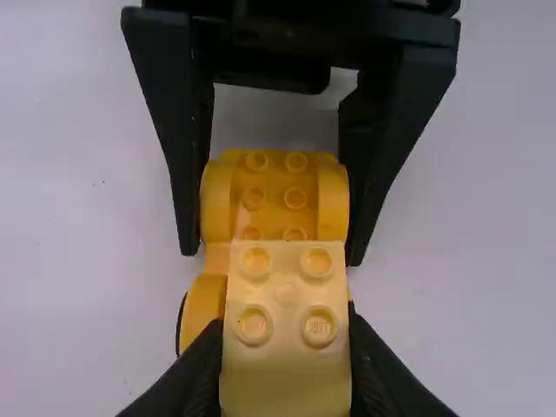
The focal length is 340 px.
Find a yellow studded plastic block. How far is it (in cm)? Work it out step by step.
Pixel: (287, 367)
Edge pixels: (224, 328), (347, 328)
Span in pixels = 347 - 224 = 123 px
Real span ≈ 3.1 cm
Depth = focal length × real span / span in pixels = 340 × 3.1 / 123 = 8.6 cm
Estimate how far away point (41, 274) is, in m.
0.15
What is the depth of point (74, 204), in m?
0.16
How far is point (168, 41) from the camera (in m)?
0.09
